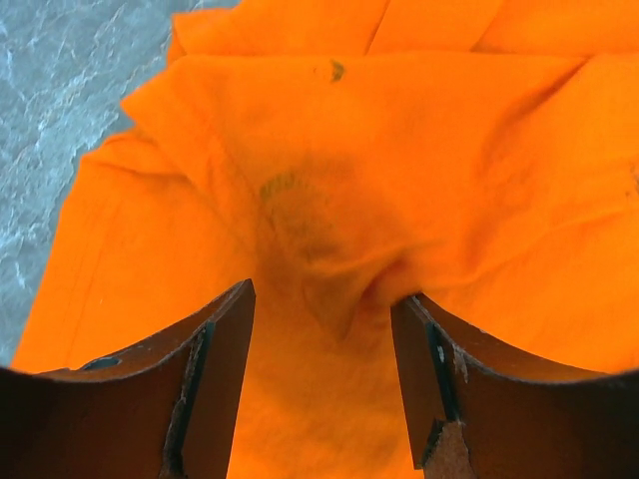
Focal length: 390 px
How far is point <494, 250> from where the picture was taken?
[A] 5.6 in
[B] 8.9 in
[A] 5.6 in
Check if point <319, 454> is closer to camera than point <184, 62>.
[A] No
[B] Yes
[A] No
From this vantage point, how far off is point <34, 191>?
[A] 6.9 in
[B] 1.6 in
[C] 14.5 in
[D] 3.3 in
[A] 6.9 in
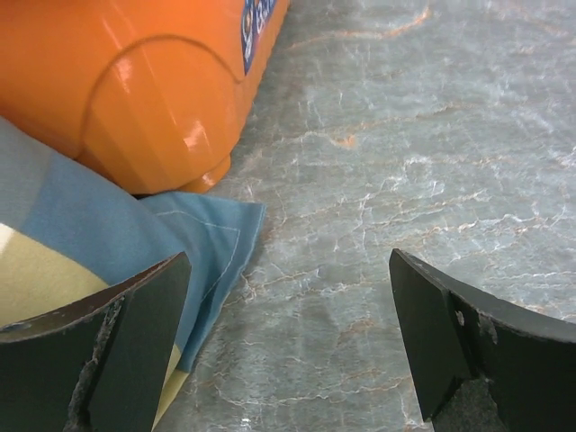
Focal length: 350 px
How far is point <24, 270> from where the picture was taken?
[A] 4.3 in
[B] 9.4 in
[A] 4.3 in
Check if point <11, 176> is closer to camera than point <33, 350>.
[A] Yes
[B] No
[B] No
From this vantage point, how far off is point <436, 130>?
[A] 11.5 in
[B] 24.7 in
[A] 11.5 in
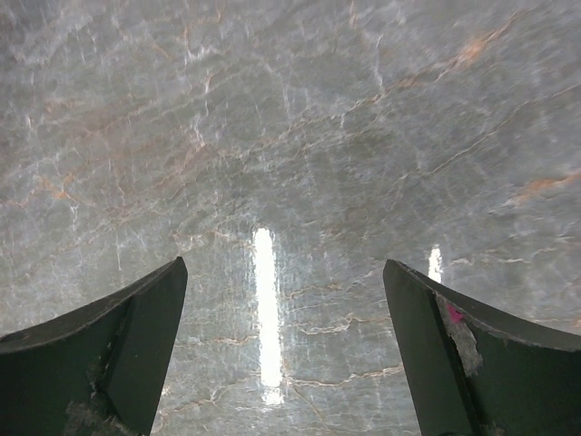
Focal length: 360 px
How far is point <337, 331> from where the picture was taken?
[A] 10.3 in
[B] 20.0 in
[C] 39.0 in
[A] 10.3 in
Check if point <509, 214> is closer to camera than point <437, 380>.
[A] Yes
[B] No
[B] No
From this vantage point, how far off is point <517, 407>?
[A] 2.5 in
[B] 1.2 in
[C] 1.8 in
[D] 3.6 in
[A] 2.5 in
